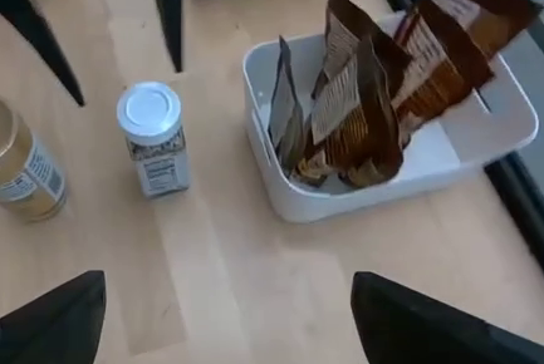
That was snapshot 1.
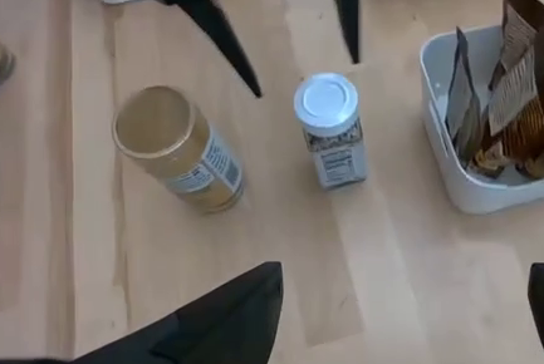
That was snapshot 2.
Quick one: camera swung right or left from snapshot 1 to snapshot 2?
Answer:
left
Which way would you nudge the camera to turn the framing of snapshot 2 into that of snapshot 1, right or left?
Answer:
right
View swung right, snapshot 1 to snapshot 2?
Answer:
no
